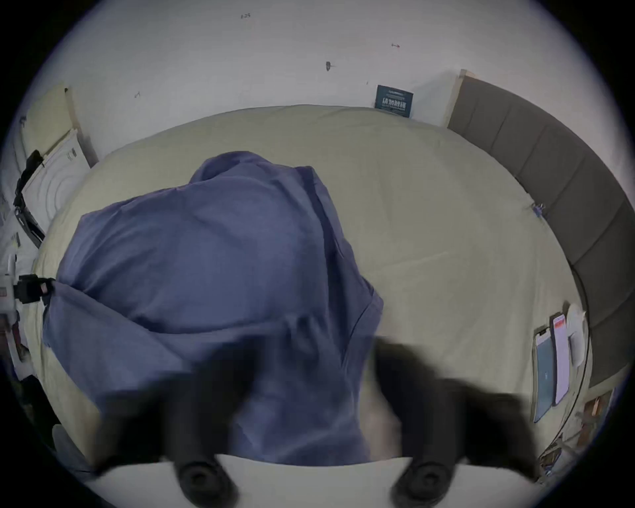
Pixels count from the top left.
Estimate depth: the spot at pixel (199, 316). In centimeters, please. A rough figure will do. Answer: approximately 17 cm
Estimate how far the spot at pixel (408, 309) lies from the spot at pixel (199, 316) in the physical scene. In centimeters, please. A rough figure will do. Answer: approximately 21 cm
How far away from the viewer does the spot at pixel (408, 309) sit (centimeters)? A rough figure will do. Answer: approximately 15 cm
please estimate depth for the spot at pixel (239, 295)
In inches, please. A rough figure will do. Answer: approximately 7 in
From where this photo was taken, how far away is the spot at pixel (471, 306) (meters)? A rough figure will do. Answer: approximately 0.15 m
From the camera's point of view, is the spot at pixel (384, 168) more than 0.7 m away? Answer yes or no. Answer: no
